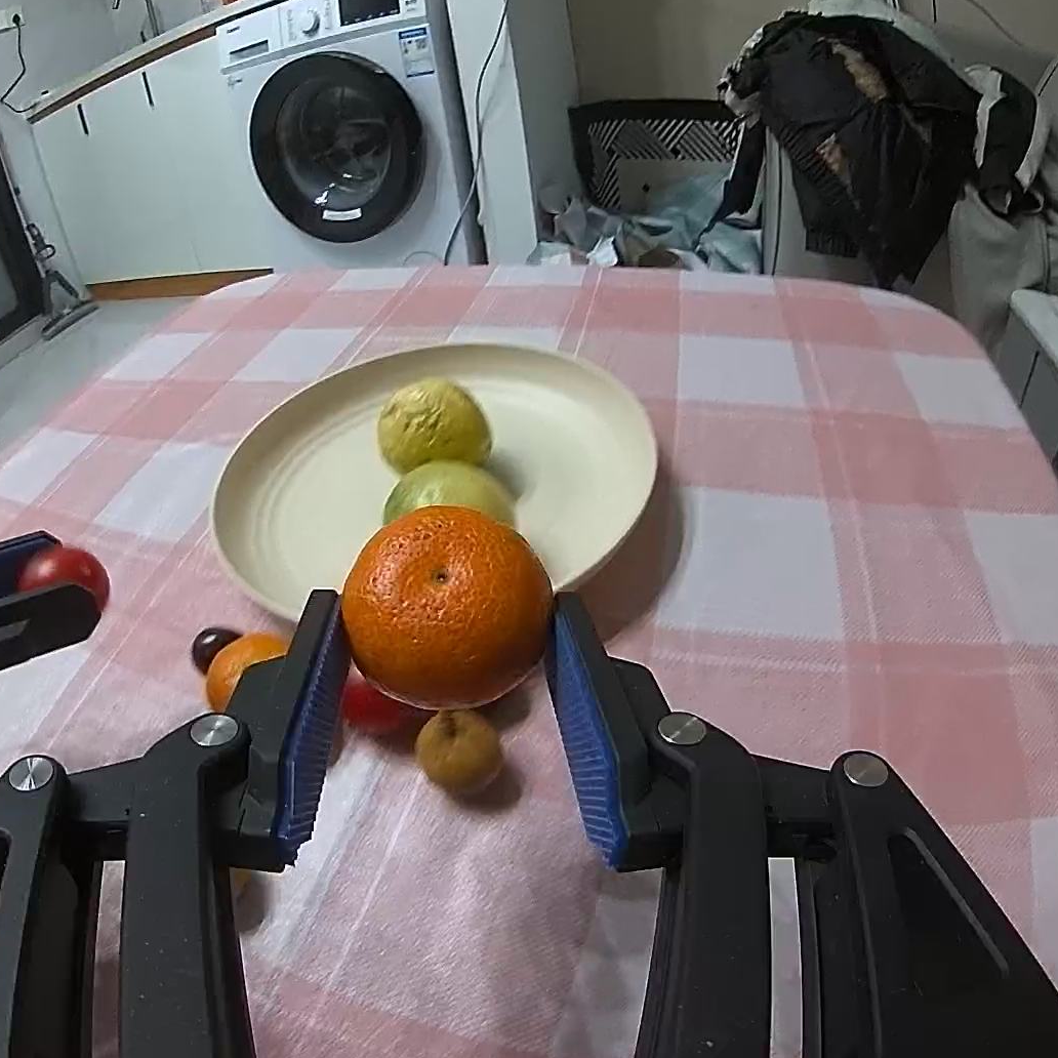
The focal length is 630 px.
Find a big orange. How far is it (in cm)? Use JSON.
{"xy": [446, 598], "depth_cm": 9.9}
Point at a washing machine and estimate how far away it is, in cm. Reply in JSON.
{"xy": [303, 51], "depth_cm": 126.8}
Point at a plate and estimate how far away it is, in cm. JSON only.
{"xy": [298, 500], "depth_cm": 29.6}
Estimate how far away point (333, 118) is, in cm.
150.3
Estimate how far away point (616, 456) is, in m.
0.267
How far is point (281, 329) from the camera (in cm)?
48.8
